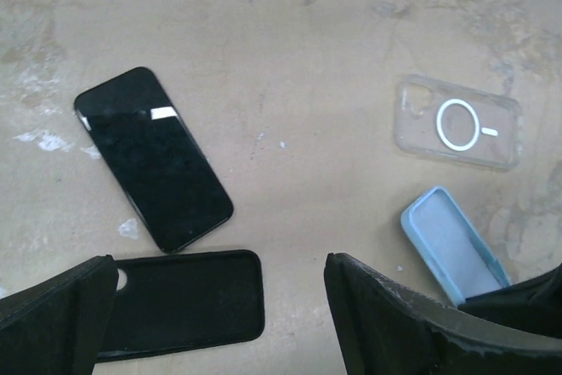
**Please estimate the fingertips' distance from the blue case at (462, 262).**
Around 300 mm to the blue case at (462, 262).

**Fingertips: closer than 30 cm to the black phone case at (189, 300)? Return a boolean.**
true

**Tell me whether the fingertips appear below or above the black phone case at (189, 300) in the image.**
The fingertips appear above the black phone case at (189, 300) in the image.

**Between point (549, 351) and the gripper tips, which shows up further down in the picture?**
Point (549, 351) is further down in the picture.

